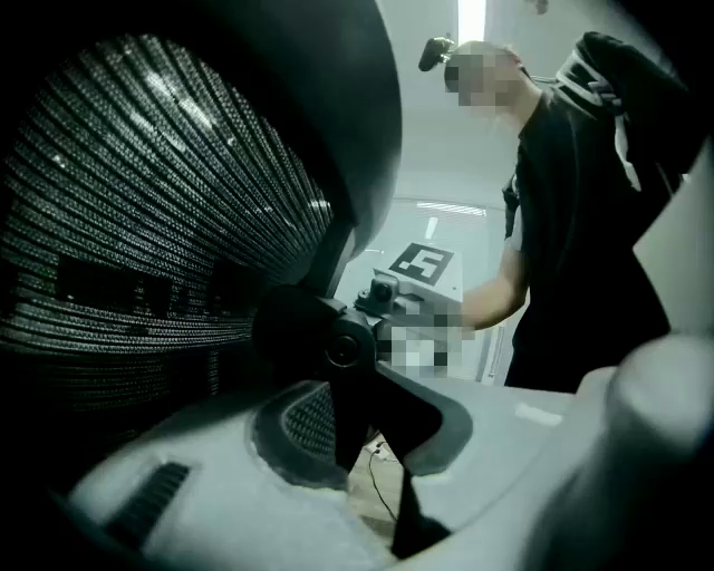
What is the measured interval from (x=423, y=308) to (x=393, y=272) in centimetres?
4.7

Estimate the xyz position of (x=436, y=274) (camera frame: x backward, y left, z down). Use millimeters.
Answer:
(-156, -77, -9)

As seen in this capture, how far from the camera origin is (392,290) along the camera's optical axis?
15.6cm

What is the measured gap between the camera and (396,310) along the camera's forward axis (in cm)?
15.9

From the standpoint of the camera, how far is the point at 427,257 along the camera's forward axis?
0.574 ft

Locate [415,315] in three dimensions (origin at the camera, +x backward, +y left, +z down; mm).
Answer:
(-154, -54, 29)

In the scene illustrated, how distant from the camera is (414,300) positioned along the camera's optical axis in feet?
0.518

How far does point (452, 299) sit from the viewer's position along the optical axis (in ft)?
0.447

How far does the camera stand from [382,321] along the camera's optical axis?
159 millimetres

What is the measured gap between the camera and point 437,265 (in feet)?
0.536

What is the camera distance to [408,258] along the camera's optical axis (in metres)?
0.180

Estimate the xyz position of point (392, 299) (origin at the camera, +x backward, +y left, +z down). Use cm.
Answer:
(-15.7, -3.2, 1.4)

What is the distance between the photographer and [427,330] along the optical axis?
149mm
